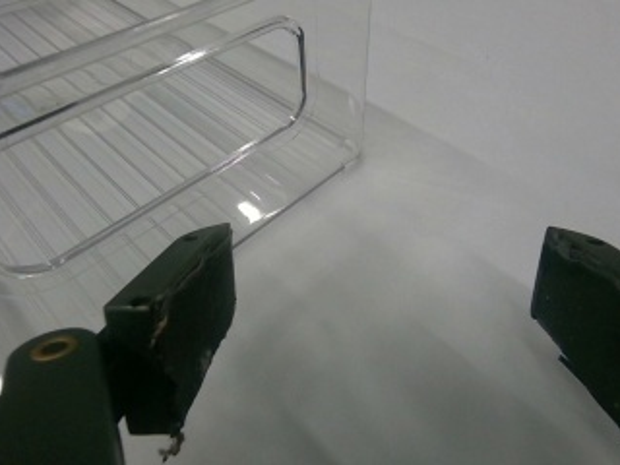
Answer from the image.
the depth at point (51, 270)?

14.8 cm.

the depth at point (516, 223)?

15.2 cm.

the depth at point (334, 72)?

21.8 cm.

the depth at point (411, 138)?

18.5 cm.

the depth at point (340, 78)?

21.4 cm.

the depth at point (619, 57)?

22.4 cm.

